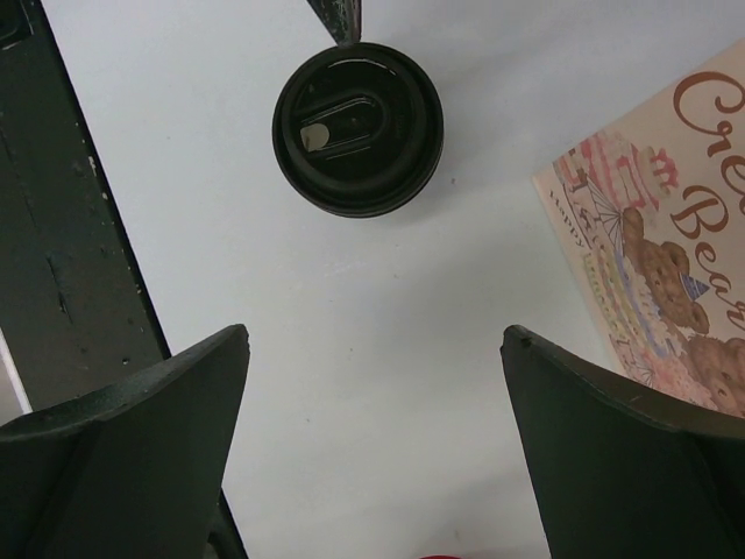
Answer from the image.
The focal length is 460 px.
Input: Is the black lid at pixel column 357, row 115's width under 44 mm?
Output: No
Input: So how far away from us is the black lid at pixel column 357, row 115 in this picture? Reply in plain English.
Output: The black lid at pixel column 357, row 115 appears at a camera distance of 0.223 m.
